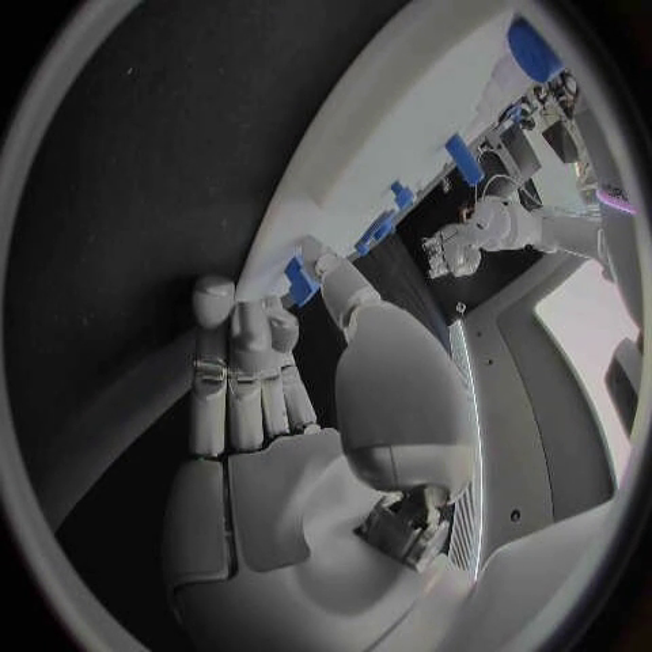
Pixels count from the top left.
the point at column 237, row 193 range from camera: 2.2 in
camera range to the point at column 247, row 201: 2.5 in
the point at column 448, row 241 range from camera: 14.2 in
